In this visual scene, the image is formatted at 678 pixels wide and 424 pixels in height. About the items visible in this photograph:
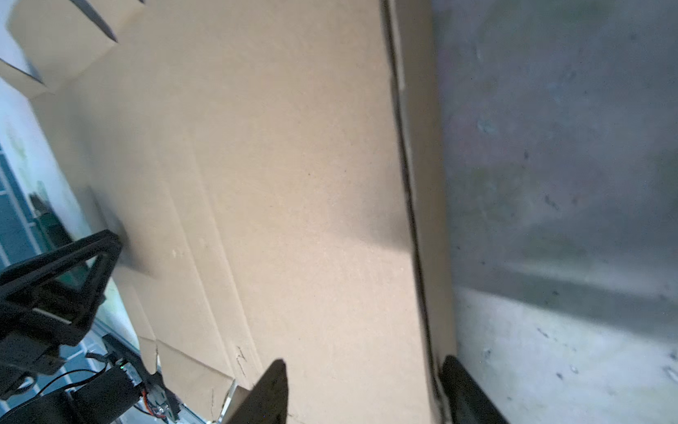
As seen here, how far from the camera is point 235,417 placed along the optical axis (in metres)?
0.071

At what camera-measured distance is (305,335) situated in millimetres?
171

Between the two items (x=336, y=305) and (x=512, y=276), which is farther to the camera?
(x=336, y=305)

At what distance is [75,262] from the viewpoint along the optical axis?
26.9cm

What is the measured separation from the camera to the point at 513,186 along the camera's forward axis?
0.299 feet

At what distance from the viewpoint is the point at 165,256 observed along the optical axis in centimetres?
25.5

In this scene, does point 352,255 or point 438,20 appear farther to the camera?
point 352,255

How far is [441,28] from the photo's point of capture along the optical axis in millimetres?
89

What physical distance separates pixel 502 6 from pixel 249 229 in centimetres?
14.9

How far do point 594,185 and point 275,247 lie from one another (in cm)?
14.0

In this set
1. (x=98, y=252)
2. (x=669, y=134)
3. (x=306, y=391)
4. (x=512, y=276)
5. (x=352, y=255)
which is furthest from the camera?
(x=98, y=252)

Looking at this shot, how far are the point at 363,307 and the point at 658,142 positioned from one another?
11.7cm

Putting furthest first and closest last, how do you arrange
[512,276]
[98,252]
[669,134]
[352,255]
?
[98,252], [352,255], [512,276], [669,134]

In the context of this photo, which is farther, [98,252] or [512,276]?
[98,252]

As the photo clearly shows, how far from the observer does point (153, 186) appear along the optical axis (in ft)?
0.727

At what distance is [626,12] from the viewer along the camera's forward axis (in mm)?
65

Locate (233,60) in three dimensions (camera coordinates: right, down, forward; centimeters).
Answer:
(-4.7, -6.5, 13.2)

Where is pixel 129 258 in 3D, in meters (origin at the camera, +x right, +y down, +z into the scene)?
(-0.219, 0.046, 0.309)

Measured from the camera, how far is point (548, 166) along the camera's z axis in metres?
0.084

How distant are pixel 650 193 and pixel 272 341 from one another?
0.206m

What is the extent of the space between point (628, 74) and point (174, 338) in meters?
0.392

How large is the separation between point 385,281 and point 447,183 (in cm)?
5.0

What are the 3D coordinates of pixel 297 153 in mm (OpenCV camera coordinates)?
(-18, -24, 127)
